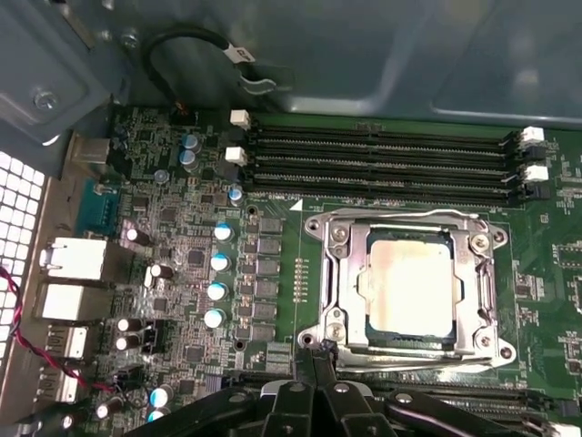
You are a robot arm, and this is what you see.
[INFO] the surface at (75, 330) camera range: 16.0 centimeters
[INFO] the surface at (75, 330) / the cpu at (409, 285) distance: 15.5 centimeters
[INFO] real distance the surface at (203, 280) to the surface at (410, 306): 10.1 centimeters
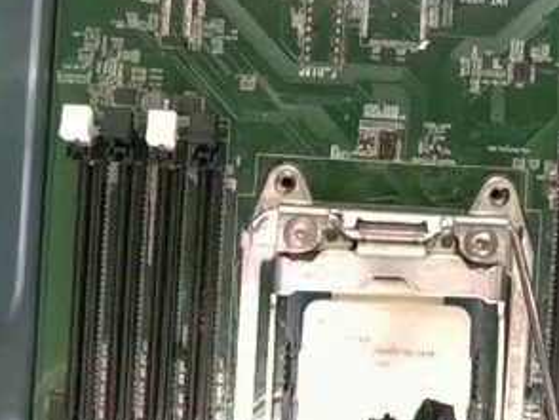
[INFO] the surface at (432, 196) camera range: 19.7 centimeters
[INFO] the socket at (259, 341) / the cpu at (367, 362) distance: 2.9 centimeters
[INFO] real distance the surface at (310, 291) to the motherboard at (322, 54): 6.2 centimeters
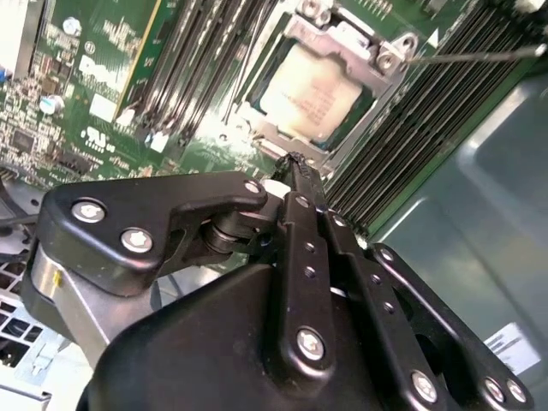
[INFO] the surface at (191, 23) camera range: 16.7 centimeters
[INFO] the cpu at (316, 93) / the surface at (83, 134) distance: 13.8 centimeters
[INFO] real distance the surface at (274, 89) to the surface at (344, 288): 11.6 centimeters
